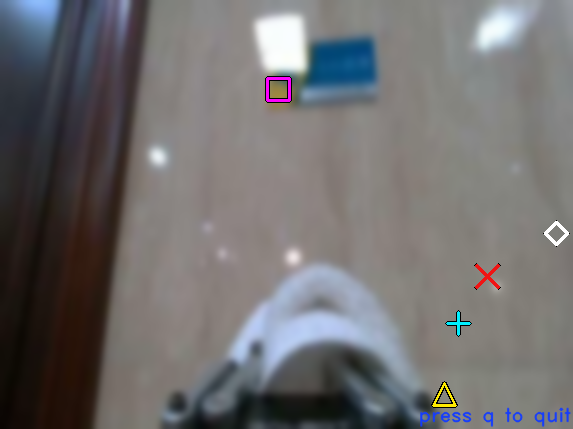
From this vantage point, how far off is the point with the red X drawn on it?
345 mm.

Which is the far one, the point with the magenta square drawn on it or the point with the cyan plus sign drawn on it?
The point with the magenta square drawn on it.

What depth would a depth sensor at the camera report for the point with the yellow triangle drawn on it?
319 mm.

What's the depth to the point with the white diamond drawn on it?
350 mm.

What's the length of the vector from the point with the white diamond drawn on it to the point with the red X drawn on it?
72 mm.

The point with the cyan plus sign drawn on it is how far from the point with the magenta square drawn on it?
273 mm.

